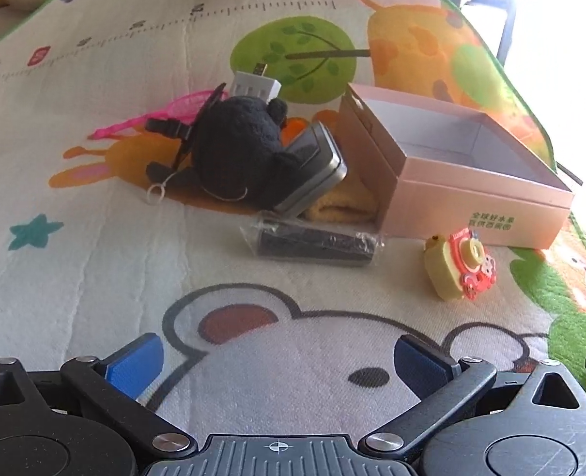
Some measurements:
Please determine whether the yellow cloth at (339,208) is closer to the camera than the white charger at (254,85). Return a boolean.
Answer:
true
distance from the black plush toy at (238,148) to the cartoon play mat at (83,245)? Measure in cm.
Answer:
13.0
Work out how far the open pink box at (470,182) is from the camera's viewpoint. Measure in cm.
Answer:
25.3
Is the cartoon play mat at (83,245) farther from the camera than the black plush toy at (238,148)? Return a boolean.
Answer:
false
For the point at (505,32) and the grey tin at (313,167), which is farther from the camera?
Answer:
point at (505,32)
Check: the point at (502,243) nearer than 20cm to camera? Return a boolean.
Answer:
false
